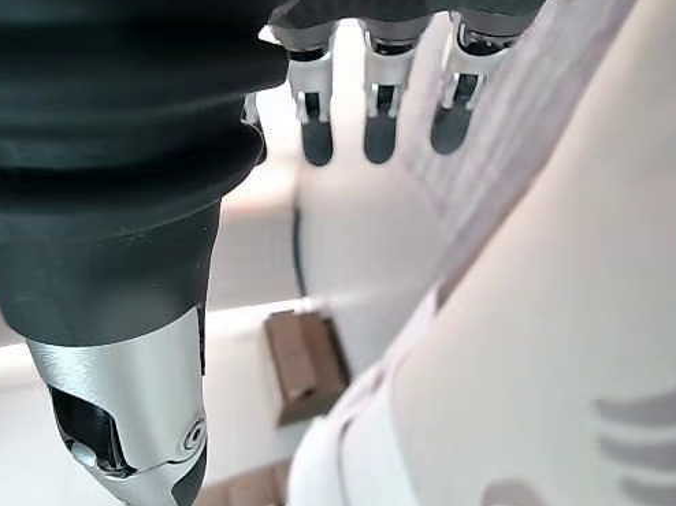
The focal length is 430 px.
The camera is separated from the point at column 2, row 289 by 66 mm.
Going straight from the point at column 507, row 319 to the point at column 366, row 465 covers 515 mm.
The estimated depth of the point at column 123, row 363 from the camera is 77 mm.
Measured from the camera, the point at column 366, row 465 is 823 mm away.
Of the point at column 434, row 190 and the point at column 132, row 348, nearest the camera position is the point at column 132, row 348.
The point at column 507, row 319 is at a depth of 460 mm.
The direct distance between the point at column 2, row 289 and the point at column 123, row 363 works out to 23 mm.
